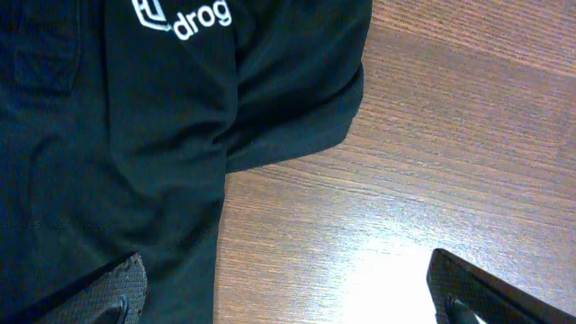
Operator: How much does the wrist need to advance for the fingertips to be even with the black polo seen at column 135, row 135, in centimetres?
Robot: 7.1 cm.
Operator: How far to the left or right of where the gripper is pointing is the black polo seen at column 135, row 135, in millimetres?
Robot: 79 mm to the left.
